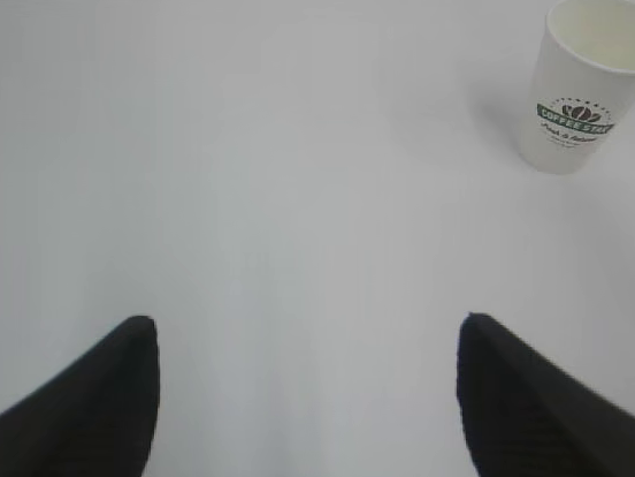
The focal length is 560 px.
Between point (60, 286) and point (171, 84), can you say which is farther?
point (171, 84)

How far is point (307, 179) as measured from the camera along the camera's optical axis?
453 millimetres

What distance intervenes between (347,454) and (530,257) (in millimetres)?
194

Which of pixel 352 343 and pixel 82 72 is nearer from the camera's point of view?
pixel 352 343

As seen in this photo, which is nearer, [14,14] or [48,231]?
[48,231]

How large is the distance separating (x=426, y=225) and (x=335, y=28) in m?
0.252

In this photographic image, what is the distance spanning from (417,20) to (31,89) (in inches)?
14.96

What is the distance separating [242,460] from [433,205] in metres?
0.231

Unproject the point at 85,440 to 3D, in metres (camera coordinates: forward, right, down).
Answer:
(0.082, -0.033, 0.029)

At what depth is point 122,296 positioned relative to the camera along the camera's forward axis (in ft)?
1.270

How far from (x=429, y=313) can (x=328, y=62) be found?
0.893 ft

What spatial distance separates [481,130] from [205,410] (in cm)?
32.2

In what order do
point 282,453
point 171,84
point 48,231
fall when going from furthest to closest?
point 171,84, point 48,231, point 282,453

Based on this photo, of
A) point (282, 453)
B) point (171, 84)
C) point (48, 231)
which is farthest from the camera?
point (171, 84)

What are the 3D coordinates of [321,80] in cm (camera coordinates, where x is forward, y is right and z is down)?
(52.2, 0.4, -14.8)

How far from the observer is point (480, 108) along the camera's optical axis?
1.663ft

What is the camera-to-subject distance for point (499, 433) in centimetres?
9.8

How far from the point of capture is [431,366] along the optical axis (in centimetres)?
36.6

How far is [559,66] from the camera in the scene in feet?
1.270

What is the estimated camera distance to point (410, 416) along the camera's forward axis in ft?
1.143

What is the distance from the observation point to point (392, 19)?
0.578 m

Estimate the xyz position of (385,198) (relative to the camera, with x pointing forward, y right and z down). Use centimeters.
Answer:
(44.4, 5.4, -3.1)

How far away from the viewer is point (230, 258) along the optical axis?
1.337 feet
